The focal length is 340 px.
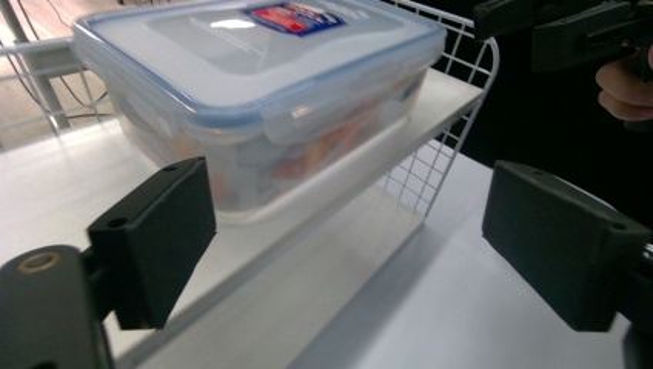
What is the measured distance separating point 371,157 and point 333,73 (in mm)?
80

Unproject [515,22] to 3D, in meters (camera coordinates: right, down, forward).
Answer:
(0.134, -0.116, 0.236)

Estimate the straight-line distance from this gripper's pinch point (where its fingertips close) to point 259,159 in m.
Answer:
0.05

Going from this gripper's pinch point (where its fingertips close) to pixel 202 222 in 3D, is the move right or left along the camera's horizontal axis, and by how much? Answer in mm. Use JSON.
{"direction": "left", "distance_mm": 40}

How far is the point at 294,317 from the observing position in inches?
12.87

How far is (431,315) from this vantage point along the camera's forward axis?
363 millimetres

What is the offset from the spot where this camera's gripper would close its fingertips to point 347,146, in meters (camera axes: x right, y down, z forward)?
(0.008, -0.018, 0.096)

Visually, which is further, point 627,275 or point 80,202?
point 80,202

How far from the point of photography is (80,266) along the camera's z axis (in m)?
0.06

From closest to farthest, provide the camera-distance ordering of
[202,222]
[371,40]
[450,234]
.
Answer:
[202,222]
[371,40]
[450,234]

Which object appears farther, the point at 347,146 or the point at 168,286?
the point at 347,146

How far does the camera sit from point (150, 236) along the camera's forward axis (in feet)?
0.23

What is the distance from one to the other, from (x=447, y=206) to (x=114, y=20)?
17.54 inches

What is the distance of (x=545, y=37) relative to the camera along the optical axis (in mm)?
170

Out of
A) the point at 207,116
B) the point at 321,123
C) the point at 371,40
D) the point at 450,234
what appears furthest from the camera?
the point at 450,234

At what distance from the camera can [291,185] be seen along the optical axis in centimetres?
17.8

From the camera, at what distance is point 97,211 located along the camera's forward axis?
0.16 m

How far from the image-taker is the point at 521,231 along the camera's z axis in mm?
88

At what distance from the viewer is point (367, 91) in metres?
0.18

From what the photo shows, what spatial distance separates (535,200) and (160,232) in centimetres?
9.0

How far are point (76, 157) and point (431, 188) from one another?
444 millimetres

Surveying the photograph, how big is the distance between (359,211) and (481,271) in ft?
0.55

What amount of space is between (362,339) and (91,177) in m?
0.28

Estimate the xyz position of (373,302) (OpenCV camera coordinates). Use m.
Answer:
(0.051, 0.129, 0.365)

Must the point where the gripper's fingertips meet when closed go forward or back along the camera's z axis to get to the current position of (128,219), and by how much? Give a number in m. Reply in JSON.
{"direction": "back", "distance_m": 0.041}

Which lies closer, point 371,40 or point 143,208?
point 143,208

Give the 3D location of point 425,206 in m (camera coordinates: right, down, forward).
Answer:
(0.143, 0.032, 0.482)
